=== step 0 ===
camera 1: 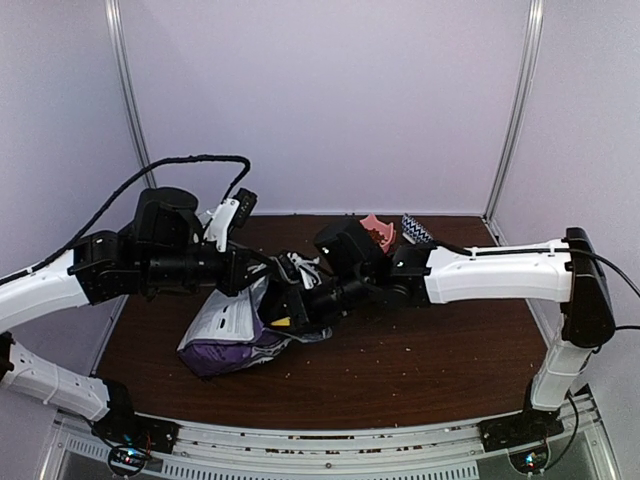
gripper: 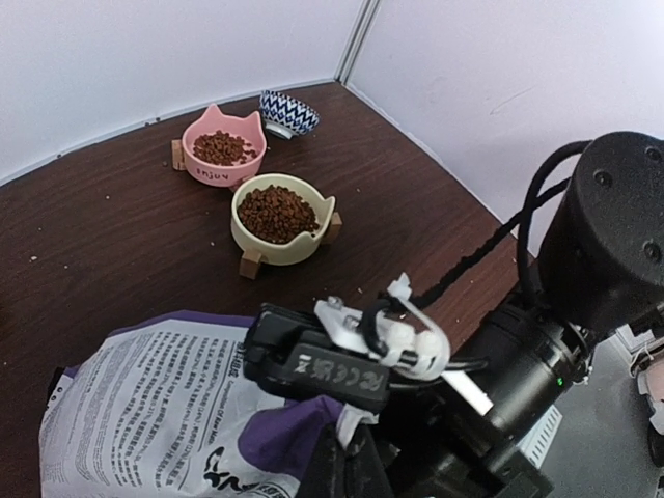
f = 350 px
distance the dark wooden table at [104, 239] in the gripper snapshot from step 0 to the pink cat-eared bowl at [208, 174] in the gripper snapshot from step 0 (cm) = 16.8
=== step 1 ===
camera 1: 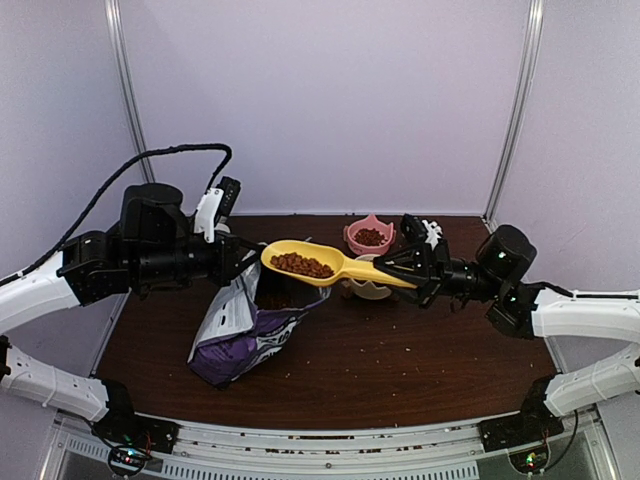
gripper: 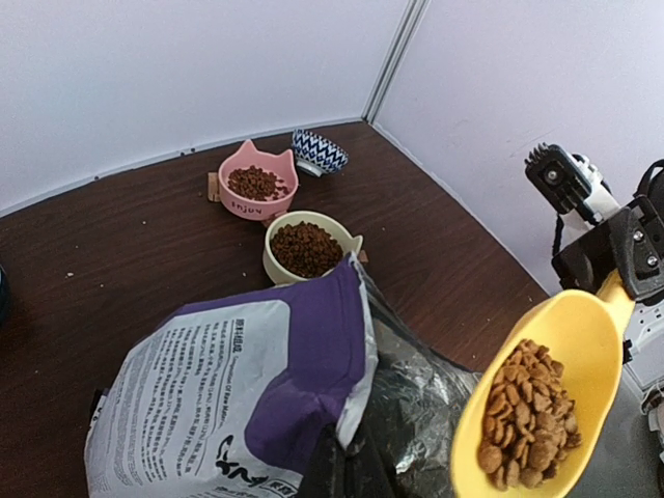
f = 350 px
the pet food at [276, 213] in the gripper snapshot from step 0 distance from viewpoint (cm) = 44.1
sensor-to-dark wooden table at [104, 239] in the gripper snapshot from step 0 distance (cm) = 38.3
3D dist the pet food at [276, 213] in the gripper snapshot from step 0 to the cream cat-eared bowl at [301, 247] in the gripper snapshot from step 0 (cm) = 6.4
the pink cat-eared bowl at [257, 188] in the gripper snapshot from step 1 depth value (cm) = 54.1
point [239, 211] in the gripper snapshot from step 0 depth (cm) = 44.3
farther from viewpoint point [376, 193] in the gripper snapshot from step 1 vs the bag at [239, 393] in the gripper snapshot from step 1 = point [376, 193] in the gripper snapshot from step 1
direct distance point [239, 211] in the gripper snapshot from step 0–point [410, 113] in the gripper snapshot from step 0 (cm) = 53.6
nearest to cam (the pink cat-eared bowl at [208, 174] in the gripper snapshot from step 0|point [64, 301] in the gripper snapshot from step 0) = point [64, 301] in the gripper snapshot from step 0
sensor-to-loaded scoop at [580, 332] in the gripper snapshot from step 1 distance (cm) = 13.1
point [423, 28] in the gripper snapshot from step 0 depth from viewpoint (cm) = 64.5
